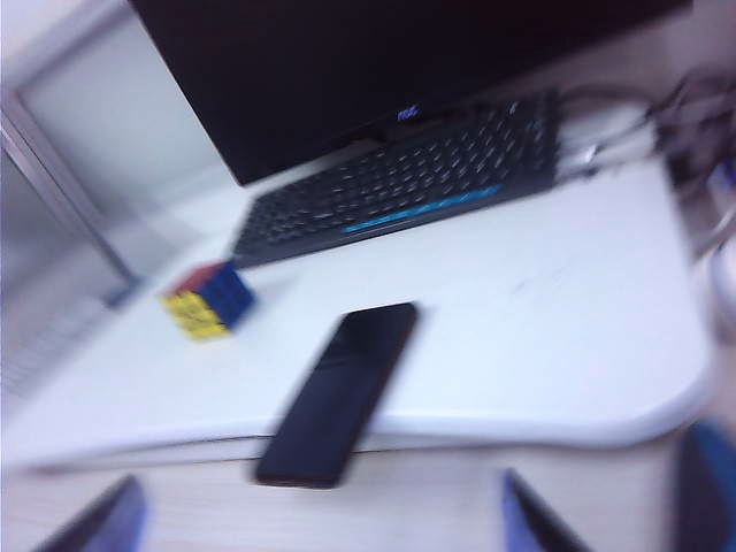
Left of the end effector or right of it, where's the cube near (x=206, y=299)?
Left.
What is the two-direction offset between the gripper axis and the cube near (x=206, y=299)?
16.0 centimetres to the left, then 20.3 centimetres down.
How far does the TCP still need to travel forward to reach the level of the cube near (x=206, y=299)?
Approx. 35.2 centimetres.
